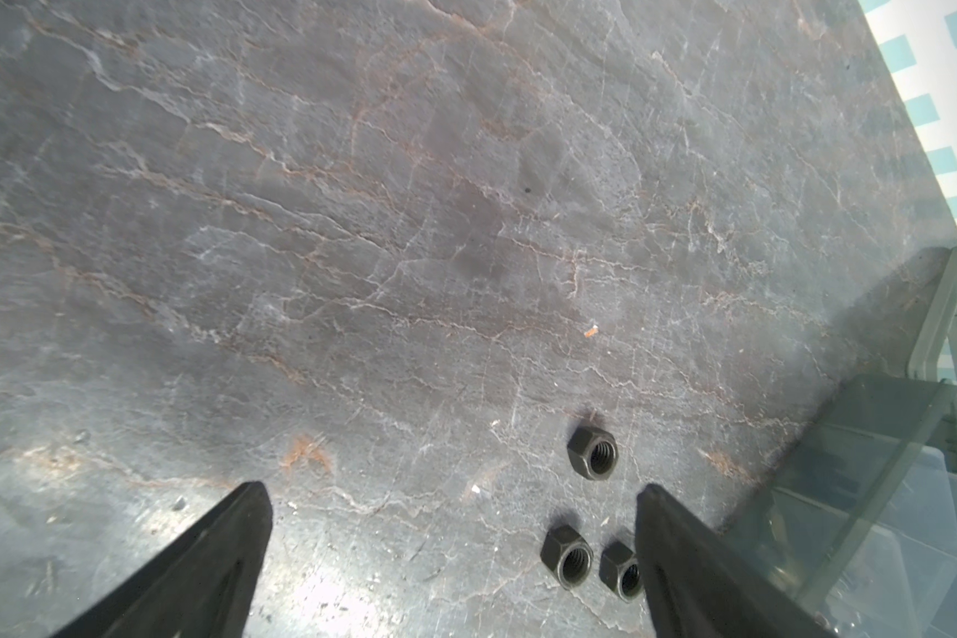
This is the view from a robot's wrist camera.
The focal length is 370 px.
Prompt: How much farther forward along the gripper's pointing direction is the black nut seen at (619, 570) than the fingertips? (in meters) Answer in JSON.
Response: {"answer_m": 0.043}

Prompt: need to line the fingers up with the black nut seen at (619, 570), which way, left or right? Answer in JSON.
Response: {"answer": "right"}

